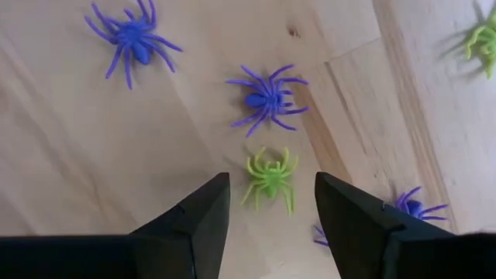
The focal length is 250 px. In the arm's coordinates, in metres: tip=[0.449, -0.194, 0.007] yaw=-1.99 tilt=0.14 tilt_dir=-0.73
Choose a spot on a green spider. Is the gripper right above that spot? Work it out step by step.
Green spider: pixel (269, 182)
Spot straight below the gripper: (274, 175)
Offset right in the picture: about -0.003 m
Offset up in the picture: about -0.003 m
Picture right, in the arm's axes = (cos(yaw), sin(yaw)) = (cos(-1.99), sin(-1.99)) = (-0.407, -0.913)
Picture up, in the arm's axes = (-sin(yaw), cos(yaw)) = (0.913, -0.407)
Move = offset right * picture right + offset up * picture up = -0.003 * (-0.407, -0.913) + (-0.003) * (0.913, -0.407) = (-0.002, 0.004) m
New position = tip + move = (0.449, -0.194) + (-0.002, 0.004) = (0.447, -0.190) m
Distance to move = sqrt((-0.002)^2 + 0.004^2) = 0.004 m
Lined up (within 0.02 m)? 0.004 < 0.02, so yes
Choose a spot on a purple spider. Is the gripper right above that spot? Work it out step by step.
Purple spider: pixel (129, 37)
Spot straight below the gripper: (274, 175)
Offset right in the picture: about -0.058 m
Offset up in the picture: about 0.059 m
Picture right, in the arm's axes = (cos(yaw), sin(yaw)) = (cos(-1.99), sin(-1.99)) = (-0.407, -0.913)
Picture up, in the arm's axes = (-sin(yaw), cos(yaw)) = (0.913, -0.407)
Move = offset right * picture right + offset up * picture up = -0.058 * (-0.407, -0.913) + 0.059 * (0.913, -0.407) = (0.077, 0.029) m
New position = tip + move = (0.449, -0.194) + (0.077, 0.029) = (0.526, -0.165) m
Distance to move = sqrt(0.077^2 + 0.029^2) = 0.082 m
Lined up (within 0.02 m)? 0.082 >= 0.02, so no
